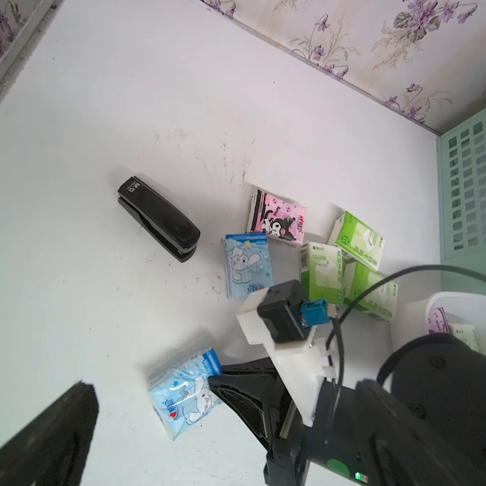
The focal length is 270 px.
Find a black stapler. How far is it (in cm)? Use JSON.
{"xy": [173, 230], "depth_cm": 29.2}
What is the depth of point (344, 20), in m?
0.465
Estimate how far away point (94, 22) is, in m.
0.383
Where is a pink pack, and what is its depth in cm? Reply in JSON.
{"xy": [276, 215], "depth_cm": 35.4}
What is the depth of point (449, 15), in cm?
43.1
